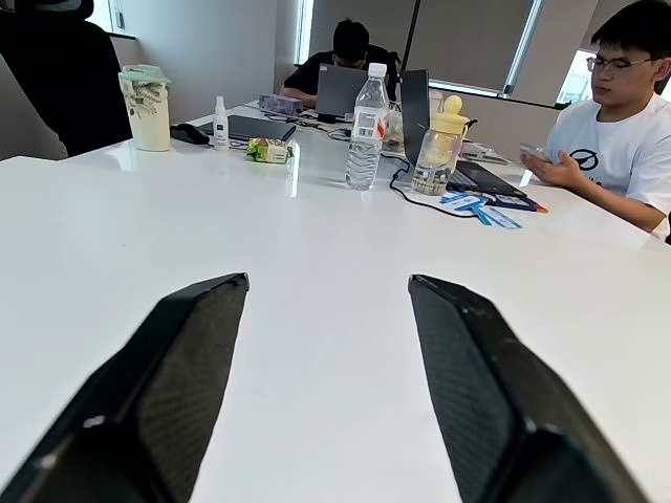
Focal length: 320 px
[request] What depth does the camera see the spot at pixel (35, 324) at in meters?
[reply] 0.253
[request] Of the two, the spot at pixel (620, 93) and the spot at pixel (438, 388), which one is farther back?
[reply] spot at pixel (620, 93)
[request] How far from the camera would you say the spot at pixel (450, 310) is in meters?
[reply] 0.074
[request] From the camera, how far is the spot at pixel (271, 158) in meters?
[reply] 0.738
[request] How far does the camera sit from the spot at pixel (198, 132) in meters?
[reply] 0.790
